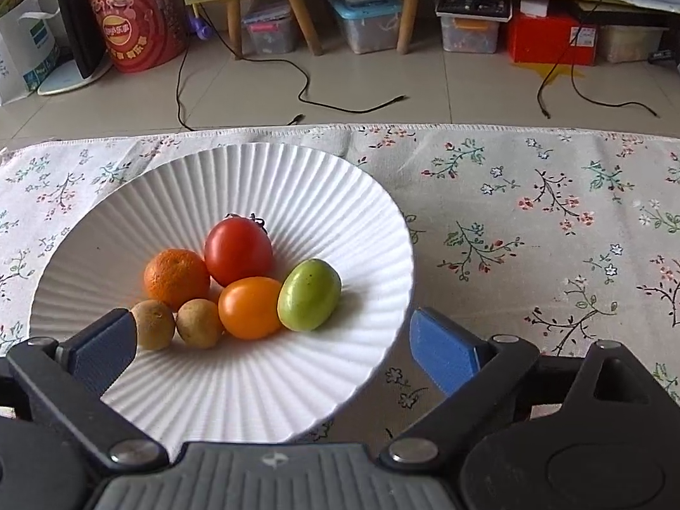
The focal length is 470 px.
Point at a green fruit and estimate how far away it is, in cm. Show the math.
Position in the image: (309, 294)
Opposite edges: (288, 328), (330, 265)
Size in pixels = sqrt((330 - 288)^2 + (328 - 265)^2) = 76 px
Actual size: about 3.5 cm
Depth = focal length * actual size / size in pixels = 470 * 3.5 / 76 = 21.6 cm
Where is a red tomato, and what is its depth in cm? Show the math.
Position in the image: (239, 249)
Opposite edges: (202, 257), (270, 239)
Size in pixels = sqrt((270 - 202)^2 + (257 - 239)^2) = 70 px
Actual size: about 3.8 cm
Depth = focal length * actual size / size in pixels = 470 * 3.8 / 70 = 25.5 cm
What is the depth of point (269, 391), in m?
0.196
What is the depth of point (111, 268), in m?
0.276
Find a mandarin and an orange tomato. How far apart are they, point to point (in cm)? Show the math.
Mandarin: pixel (175, 278), depth: about 24.6 cm
Orange tomato: pixel (251, 307), depth: about 22.8 cm
Gap in the image plane: about 4.2 cm
Depth gap = 24.6 - 22.8 = 1.8 cm
Straight-line distance = sqrt(gap in the image plane^2 + depth gap^2) = sqrt(4.2^2 + 1.8^2) = 4.6 cm
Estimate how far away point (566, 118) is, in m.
0.828
